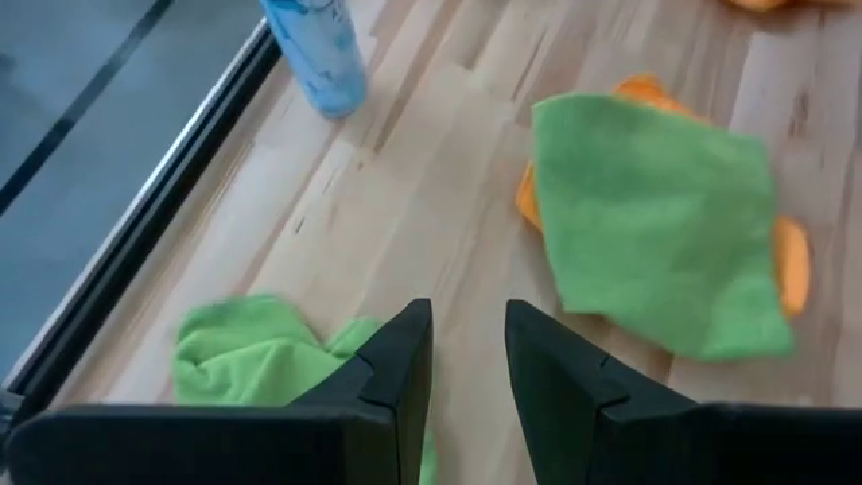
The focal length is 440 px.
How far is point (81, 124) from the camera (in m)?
1.524
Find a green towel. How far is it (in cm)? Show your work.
Pixel: (653, 229)
Edges: (643, 107), (676, 353)
Size in pixels = √((676 − 643)² + (353 − 107)²) = 248 px
Physical size ≈ 16.8 cm
Depth = focal length × physical size ÷ size in pixels = 440 × 16.8 ÷ 248 = 29.8 cm
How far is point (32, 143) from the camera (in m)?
1.512
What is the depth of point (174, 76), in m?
1.563
